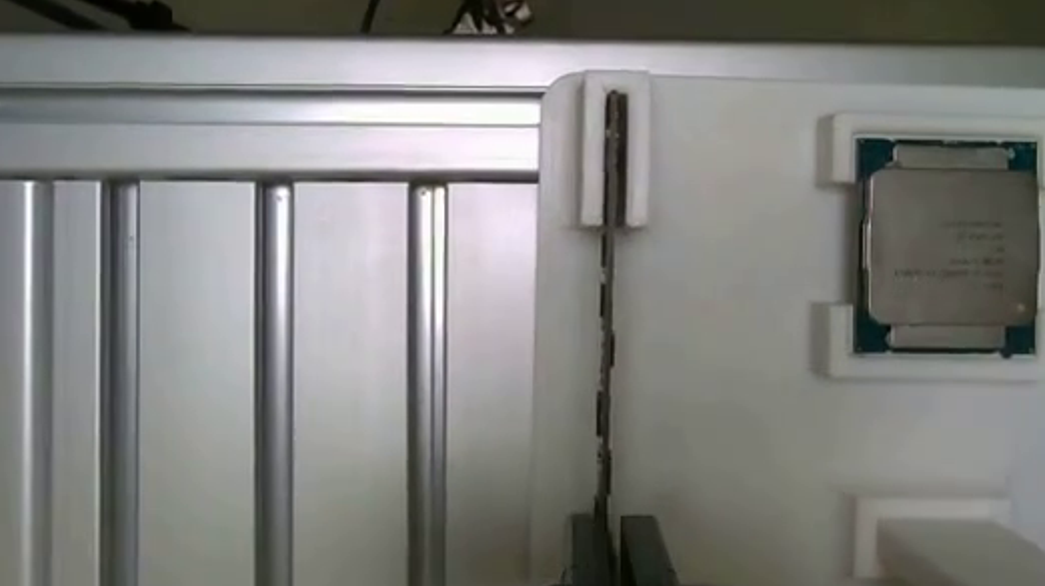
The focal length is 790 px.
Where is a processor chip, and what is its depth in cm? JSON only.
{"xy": [949, 241], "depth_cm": 18.7}
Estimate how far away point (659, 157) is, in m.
0.200
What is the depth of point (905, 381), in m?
0.198
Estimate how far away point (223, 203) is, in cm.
20.4
